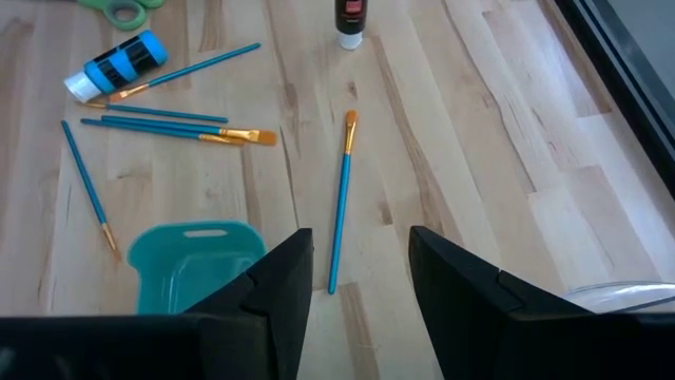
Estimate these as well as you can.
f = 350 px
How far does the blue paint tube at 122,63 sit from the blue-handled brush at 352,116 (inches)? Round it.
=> 10 in
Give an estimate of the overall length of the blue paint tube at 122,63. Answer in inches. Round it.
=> 4 in
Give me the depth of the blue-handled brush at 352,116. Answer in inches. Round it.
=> 14 in
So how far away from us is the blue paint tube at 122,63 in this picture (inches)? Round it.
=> 14 in
